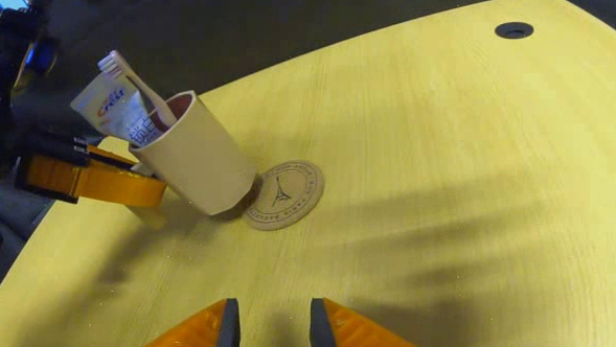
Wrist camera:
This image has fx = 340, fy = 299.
Query: 36cm — is the surface at (242, 70) closer than that to the camera?
Result: No.
Query: Tell me which of the surface at (276, 256) and the surface at (175, 235) sits nearer to the lens.
Result: The surface at (276, 256).
Query: So how far away from us is the surface at (354, 232) in this picture?
Result: 25.6cm.
